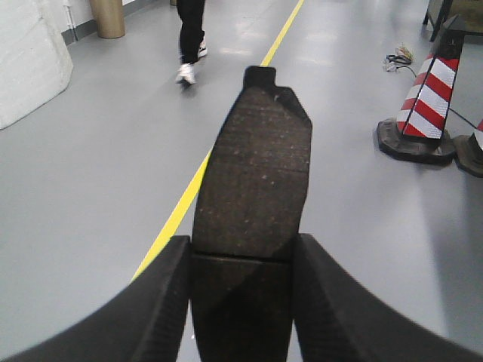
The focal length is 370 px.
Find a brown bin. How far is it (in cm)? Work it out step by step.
Location: (108, 14)
Edges: (95, 19), (123, 17)
Size in the image = sqrt((123 - 95)^2 + (19 - 17)^2) = 28 px
Real size ≈ 23.9 cm
Distance = focal length * real size / size in the image = 370 * 23.9 / 28 = 315.8 cm
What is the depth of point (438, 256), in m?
1.429
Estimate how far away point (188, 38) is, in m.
2.495
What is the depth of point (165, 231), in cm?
148.4
